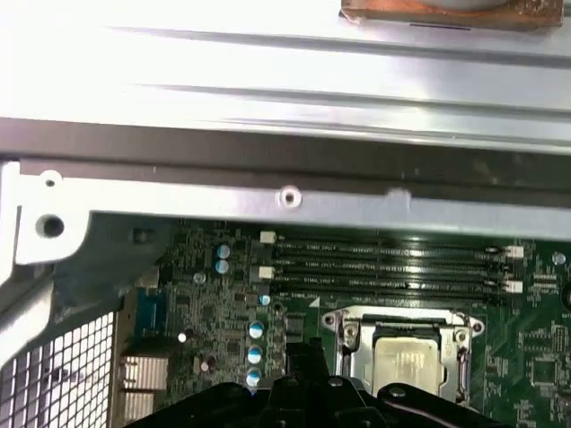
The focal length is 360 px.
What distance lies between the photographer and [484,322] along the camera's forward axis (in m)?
0.224

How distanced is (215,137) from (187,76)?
204mm

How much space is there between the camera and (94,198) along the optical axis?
0.244 ft

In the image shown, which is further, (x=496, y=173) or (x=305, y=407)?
(x=305, y=407)

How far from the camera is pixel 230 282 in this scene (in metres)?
0.220

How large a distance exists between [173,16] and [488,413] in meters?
0.338

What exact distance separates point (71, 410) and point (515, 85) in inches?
13.13

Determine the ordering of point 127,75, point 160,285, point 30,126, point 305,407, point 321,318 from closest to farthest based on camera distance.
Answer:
point 30,126
point 305,407
point 160,285
point 321,318
point 127,75

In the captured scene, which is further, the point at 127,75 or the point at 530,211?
the point at 127,75

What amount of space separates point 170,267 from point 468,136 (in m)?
0.227

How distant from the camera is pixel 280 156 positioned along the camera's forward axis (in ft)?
0.243

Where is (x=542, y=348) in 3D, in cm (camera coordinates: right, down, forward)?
(16.4, 8.6, 22.4)

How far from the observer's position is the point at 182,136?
0.242ft

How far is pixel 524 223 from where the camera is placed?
75 millimetres

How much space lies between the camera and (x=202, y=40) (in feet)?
0.828

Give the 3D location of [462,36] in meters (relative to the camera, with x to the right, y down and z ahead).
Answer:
(0.129, -0.129, 0.257)

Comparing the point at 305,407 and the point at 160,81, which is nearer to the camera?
the point at 305,407

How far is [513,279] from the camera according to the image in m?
0.209

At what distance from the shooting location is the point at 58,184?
0.244ft

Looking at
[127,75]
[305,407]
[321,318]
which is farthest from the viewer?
[127,75]

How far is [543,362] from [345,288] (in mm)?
136

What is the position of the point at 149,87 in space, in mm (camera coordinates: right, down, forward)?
(-96, -90, 251)

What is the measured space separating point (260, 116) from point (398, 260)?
136 mm
